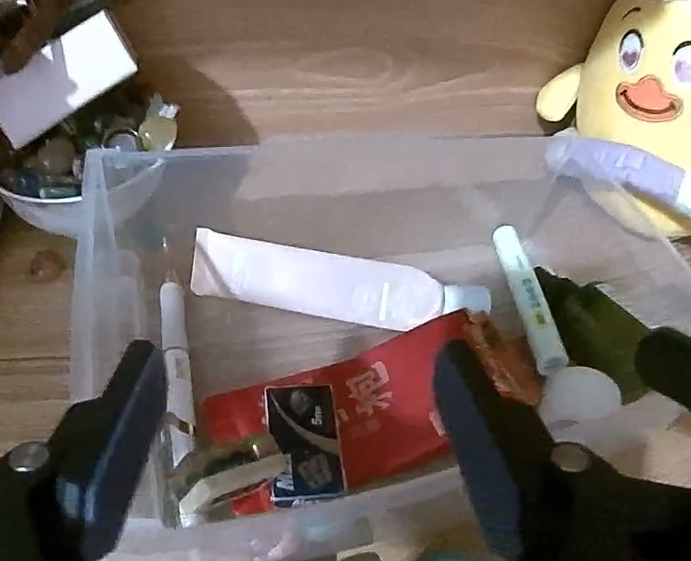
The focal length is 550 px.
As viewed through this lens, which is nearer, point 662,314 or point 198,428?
point 198,428

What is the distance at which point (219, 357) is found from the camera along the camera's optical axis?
0.773ft

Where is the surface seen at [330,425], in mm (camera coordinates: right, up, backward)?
(-5, -57, -208)

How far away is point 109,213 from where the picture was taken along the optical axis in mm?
219

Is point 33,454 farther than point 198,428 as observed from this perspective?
No

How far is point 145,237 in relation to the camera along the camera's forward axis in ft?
0.796

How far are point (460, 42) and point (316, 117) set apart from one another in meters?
0.114

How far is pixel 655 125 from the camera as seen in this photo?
28.9cm

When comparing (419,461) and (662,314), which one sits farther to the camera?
(662,314)

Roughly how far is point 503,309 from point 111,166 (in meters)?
0.208

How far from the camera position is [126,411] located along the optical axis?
0.290ft

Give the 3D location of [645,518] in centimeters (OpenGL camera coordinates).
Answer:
(4.7, -3.8, -6.9)

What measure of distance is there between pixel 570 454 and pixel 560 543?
1.8cm

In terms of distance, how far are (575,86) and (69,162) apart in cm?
34.9

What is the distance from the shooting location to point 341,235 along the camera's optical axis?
280 millimetres

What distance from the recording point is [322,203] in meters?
0.259

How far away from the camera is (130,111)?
25.6cm

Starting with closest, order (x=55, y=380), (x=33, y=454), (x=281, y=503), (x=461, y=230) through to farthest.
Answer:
1. (x=33, y=454)
2. (x=281, y=503)
3. (x=55, y=380)
4. (x=461, y=230)

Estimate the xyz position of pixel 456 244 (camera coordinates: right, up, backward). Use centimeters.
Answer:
(6.6, 2.0, -31.6)

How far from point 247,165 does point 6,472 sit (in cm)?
18.0

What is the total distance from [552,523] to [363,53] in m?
0.316

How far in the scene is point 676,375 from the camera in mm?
132

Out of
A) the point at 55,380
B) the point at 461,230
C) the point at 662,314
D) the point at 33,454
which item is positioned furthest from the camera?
the point at 461,230
